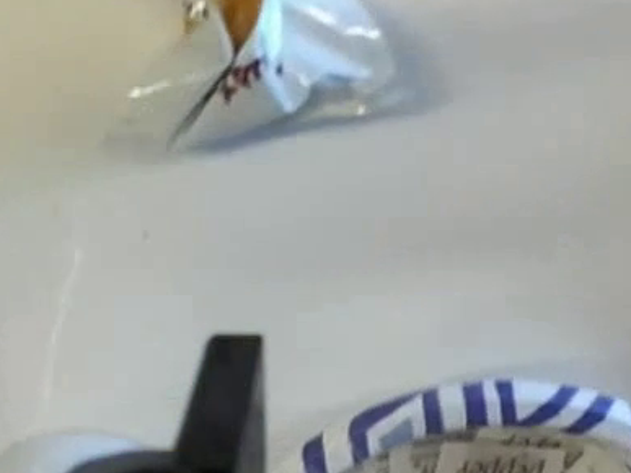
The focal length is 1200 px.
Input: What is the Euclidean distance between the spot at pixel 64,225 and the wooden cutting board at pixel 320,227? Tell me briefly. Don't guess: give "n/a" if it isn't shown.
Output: n/a
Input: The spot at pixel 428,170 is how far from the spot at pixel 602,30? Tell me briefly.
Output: It's about 5.6 centimeters.
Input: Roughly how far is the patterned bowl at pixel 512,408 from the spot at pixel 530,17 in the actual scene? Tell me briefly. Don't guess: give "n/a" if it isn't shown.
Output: Approximately 9.7 centimeters.
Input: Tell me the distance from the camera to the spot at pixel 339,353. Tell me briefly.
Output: That's 33.5 centimeters.
